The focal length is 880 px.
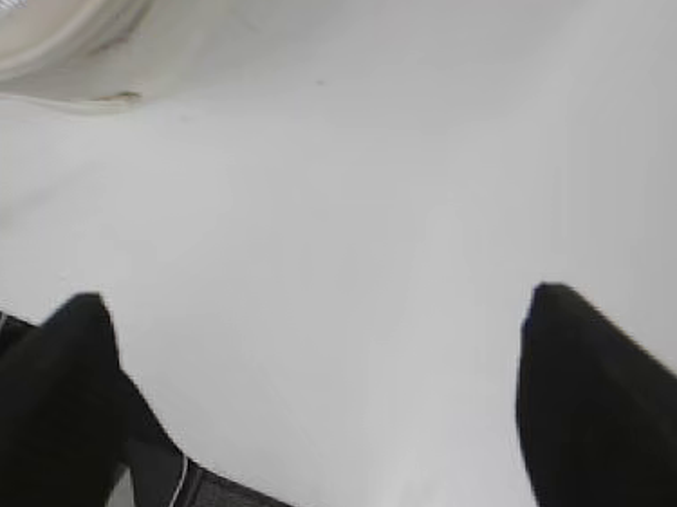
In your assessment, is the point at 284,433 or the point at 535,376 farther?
the point at 284,433

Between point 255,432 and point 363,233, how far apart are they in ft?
0.280

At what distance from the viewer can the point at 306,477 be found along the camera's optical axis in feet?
1.131

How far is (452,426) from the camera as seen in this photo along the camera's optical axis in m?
0.351

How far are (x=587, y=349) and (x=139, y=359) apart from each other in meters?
0.258

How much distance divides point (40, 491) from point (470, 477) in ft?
0.919

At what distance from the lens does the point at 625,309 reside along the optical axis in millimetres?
356

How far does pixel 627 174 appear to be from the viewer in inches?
13.91

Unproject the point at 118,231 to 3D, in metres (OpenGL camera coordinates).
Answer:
(-0.082, 0.008, -0.332)

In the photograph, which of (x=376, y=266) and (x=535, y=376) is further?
(x=376, y=266)

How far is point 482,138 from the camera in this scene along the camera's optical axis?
0.346 meters

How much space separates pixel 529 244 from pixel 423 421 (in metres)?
0.080

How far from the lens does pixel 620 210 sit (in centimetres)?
35.4

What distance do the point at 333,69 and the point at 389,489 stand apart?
163mm

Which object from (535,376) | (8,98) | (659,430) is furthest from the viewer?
(8,98)

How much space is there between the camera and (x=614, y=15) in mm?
349

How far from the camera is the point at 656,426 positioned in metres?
0.086

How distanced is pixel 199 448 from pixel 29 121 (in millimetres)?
137

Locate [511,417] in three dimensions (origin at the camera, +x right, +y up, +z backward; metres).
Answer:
(0.068, -0.064, -0.353)

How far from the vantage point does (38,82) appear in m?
0.215

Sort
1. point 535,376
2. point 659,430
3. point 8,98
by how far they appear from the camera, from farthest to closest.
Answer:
point 8,98, point 535,376, point 659,430

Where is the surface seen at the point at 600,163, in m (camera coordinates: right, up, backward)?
(0.104, 0.036, -0.352)
